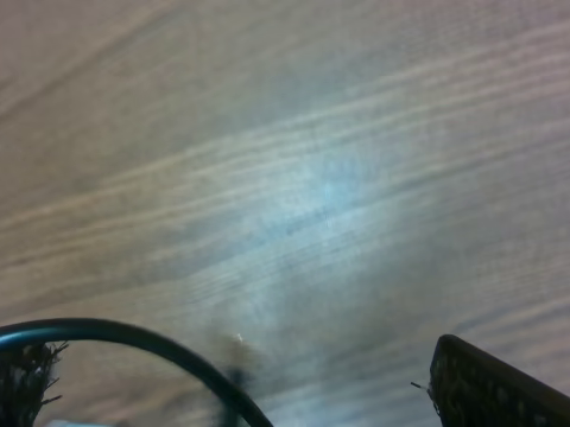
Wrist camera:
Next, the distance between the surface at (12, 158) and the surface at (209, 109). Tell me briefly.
roughly 18.0 centimetres
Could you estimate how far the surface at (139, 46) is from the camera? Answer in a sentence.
It's 29.7 centimetres away.
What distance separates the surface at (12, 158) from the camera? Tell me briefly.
Maybe 30.5 centimetres.
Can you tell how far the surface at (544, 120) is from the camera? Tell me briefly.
Estimated at 25.3 centimetres.
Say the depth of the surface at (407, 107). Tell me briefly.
Around 26.5 centimetres.
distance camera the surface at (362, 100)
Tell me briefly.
Somewhere near 27.0 centimetres.
